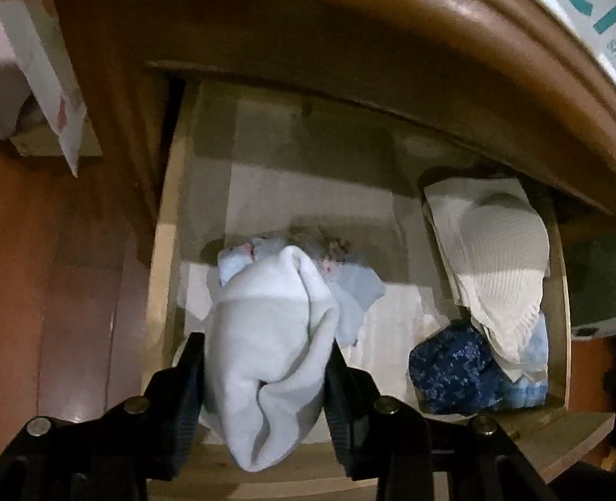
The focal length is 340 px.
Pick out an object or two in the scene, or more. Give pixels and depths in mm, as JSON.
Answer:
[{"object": "wooden drawer", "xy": [163, 267], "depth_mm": 153}, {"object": "cream knitted garment", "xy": [496, 267], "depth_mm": 248}]

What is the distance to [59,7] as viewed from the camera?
66mm

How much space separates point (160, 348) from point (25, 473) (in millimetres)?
105

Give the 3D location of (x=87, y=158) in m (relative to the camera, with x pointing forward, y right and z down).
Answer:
(0.460, -0.365, -0.158)

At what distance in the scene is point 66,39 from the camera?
0.265ft

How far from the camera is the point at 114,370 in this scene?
40.1cm

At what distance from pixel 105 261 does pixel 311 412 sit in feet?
1.50

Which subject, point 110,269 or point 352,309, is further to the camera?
point 110,269

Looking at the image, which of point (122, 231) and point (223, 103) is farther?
point (122, 231)

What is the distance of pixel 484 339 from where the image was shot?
24.8 centimetres

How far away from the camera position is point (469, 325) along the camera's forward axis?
263 millimetres

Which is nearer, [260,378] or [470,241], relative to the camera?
[260,378]

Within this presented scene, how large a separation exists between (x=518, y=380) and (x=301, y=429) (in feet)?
0.84

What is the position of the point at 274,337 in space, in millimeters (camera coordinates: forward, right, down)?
(101, -10, 27)

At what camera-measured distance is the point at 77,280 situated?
413 millimetres

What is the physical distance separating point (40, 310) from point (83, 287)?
0.274 feet

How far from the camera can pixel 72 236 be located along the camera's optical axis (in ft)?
1.39

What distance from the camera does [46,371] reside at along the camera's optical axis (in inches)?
14.23
